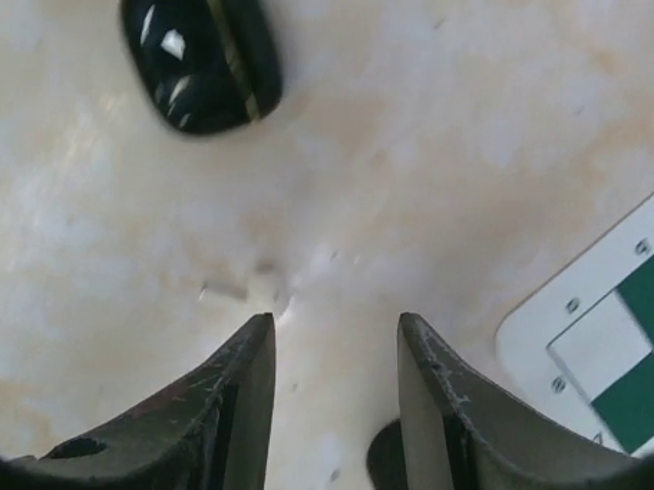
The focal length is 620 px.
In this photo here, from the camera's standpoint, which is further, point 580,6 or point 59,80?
point 580,6

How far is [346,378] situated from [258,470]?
133 mm

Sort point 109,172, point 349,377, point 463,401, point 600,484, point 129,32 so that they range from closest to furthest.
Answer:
point 600,484 → point 463,401 → point 129,32 → point 109,172 → point 349,377

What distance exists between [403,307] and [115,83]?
0.131 meters

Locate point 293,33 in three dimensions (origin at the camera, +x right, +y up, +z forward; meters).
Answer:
(-0.011, 0.072, 0.212)

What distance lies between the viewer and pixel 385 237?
234 mm

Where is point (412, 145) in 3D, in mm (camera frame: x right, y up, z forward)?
(32, 37, 227)

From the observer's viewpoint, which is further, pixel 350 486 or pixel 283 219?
pixel 350 486

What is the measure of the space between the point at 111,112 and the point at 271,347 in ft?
0.381

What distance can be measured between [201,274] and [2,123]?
3.19 inches

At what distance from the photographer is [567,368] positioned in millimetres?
259

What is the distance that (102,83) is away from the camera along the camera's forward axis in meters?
0.206

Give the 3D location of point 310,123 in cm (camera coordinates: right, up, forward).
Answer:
(-0.6, 4.3, 22.0)

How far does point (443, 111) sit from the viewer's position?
0.743ft

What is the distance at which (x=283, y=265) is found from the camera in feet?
0.755

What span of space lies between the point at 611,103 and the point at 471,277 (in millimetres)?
87

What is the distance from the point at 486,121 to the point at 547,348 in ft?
0.324

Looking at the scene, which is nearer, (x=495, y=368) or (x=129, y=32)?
(x=129, y=32)

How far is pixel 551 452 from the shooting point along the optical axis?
6.9 centimetres

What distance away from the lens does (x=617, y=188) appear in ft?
0.804

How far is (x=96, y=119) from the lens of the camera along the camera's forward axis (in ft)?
0.682

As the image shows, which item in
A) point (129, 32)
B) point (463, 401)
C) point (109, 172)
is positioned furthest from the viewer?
point (109, 172)

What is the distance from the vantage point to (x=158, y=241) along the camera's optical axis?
0.221 metres
